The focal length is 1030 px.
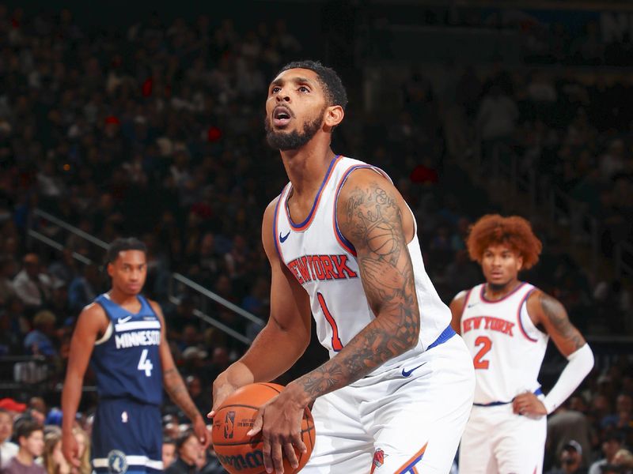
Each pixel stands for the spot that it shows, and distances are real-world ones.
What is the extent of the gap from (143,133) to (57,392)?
17.0ft

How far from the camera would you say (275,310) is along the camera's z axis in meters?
4.06

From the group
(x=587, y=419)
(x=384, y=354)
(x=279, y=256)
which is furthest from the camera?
(x=587, y=419)

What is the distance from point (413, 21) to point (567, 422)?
32.9 feet

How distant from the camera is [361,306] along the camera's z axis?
3.68 m

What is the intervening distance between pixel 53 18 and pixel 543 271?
26.6 ft

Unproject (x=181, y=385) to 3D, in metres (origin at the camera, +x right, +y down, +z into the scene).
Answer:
(-0.85, 0.93, 6.47)

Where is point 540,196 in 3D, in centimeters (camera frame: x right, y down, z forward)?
(338, -62, 1554)

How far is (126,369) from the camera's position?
20.5 feet

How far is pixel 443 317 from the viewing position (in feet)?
12.5

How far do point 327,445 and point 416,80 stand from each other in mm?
12541

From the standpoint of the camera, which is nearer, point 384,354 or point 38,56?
point 384,354

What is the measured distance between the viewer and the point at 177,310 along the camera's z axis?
11.1m

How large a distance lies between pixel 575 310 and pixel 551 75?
6449 millimetres

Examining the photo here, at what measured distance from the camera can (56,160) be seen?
12.7m

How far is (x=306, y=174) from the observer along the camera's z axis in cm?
375

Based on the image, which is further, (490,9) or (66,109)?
(490,9)

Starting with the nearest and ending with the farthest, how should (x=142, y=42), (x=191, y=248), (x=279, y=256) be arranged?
(x=279, y=256)
(x=191, y=248)
(x=142, y=42)

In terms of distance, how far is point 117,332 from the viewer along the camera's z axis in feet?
20.6

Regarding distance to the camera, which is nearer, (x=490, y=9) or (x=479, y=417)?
(x=479, y=417)

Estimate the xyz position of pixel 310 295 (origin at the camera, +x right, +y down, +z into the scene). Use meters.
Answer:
(-0.02, 0.22, 3.81)

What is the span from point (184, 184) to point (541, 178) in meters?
5.51

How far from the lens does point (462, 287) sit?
39.0 feet
